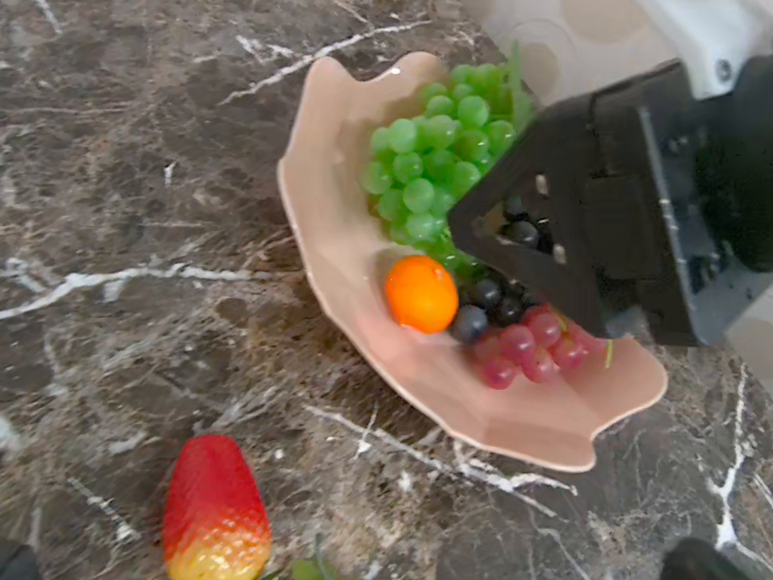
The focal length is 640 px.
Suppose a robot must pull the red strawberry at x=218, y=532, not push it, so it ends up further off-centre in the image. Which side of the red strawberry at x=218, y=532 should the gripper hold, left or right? left
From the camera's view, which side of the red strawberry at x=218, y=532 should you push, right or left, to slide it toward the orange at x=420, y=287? left
